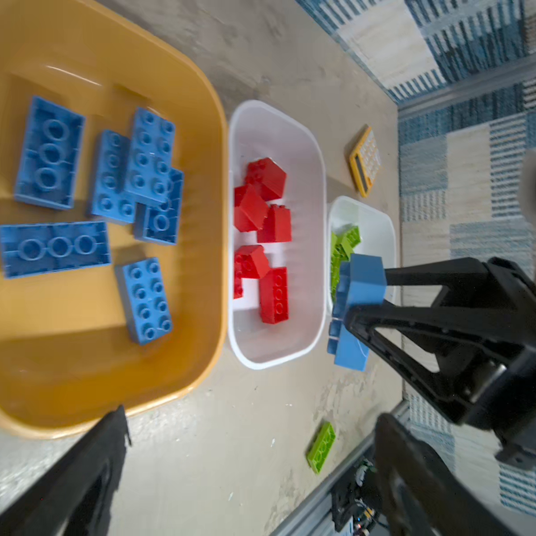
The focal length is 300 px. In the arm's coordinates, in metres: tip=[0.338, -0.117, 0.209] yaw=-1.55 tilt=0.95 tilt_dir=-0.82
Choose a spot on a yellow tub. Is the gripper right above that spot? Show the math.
Yellow tub: pixel (55, 360)
Going straight down, the gripper lands at: (63, 353)
Offset right in the picture ≈ -0.005 m
Offset up in the picture ≈ -0.004 m
Picture right, in the arm's axes = (cos(yaw), sin(yaw)) = (cos(-1.55), sin(-1.55)) = (0.021, -1.000)
Picture up, in the arm's axes = (-sin(yaw), cos(yaw)) = (1.000, 0.021)
Move = offset right × picture right + offset up × picture up = -0.005 × (0.021, -1.000) + (-0.004) × (1.000, 0.021) = (-0.004, 0.005) m
Goal = tip + move = (0.338, -0.117) + (-0.004, 0.005) = (0.334, -0.112) m
Length of the move = √((-0.004)² + 0.005²) = 0.006 m
Lined up (within 0.02 m)? 0.006 < 0.02, so yes
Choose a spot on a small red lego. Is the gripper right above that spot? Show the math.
Small red lego: pixel (272, 283)
Going straight down, the gripper lands at: (63, 353)
Offset right in the picture ≈ 0.213 m
Offset up in the picture ≈ 0.053 m
Picture right, in the arm's axes = (cos(yaw), sin(yaw)) = (cos(-1.55), sin(-1.55)) = (0.021, -1.000)
Picture up, in the arm's axes = (-sin(yaw), cos(yaw)) = (1.000, 0.021)
Move = offset right × picture right + offset up × picture up = 0.213 × (0.021, -1.000) + 0.053 × (1.000, 0.021) = (0.057, -0.212) m
Goal = tip + move = (0.338, -0.117) + (0.057, -0.212) = (0.395, -0.329) m
Length of the move = √(0.057² + (-0.212)²) = 0.220 m
Lined up (within 0.02 m)? 0.220 ≥ 0.02, so no
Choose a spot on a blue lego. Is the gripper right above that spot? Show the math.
Blue lego: pixel (46, 181)
Going straight down, the gripper lands at: (63, 353)
Offset right in the picture ≈ -0.023 m
Offset up in the picture ≈ 0.112 m
Picture right, in the arm's axes = (cos(yaw), sin(yaw)) = (cos(-1.55), sin(-1.55)) = (0.021, -1.000)
Picture up, in the arm's axes = (-sin(yaw), cos(yaw)) = (1.000, 0.021)
Move = offset right × picture right + offset up × picture up = -0.023 × (0.021, -1.000) + 0.112 × (1.000, 0.021) = (0.112, 0.025) m
Goal = tip + move = (0.338, -0.117) + (0.112, 0.025) = (0.450, -0.092) m
Length of the move = √(0.112² + 0.025²) = 0.115 m
Lined up (within 0.02 m)? 0.115 ≥ 0.02, so no
